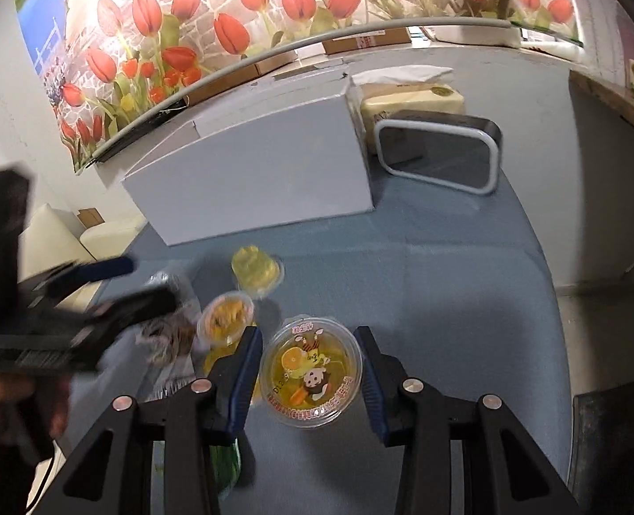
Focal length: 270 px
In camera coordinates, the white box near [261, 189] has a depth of 26.1 cm.
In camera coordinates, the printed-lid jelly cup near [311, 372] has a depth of 9.8 cm.
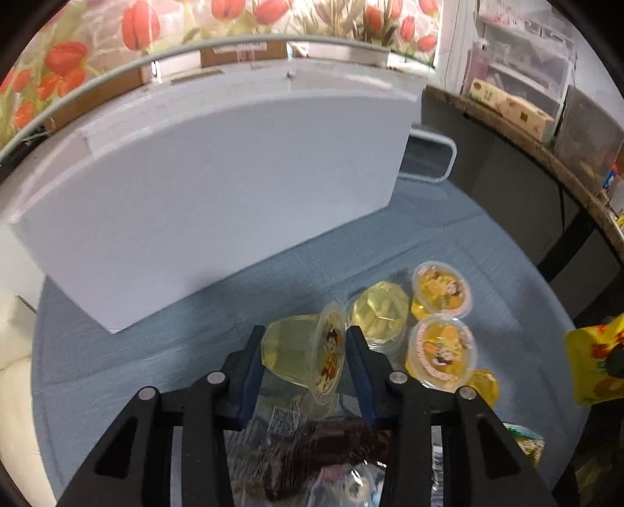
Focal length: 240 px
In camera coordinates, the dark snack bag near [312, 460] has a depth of 9.6 cm.
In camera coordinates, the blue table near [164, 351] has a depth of 13.4 cm.
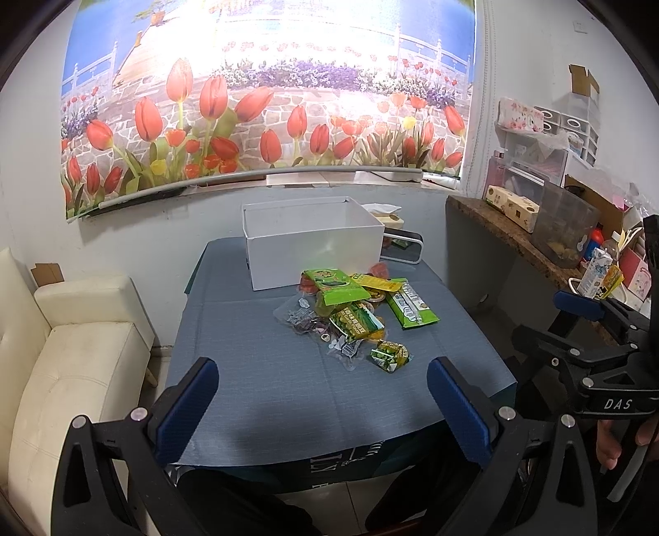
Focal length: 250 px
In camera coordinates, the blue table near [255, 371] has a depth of 35.6 cm.
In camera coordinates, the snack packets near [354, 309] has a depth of 41.3 cm.
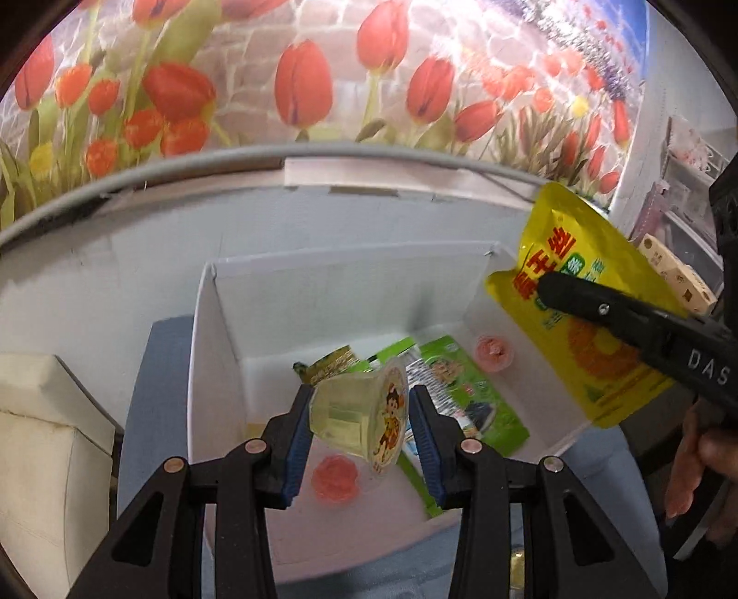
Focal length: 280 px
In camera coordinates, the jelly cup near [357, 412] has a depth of 9.8 cm.
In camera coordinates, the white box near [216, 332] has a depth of 19.0 cm.
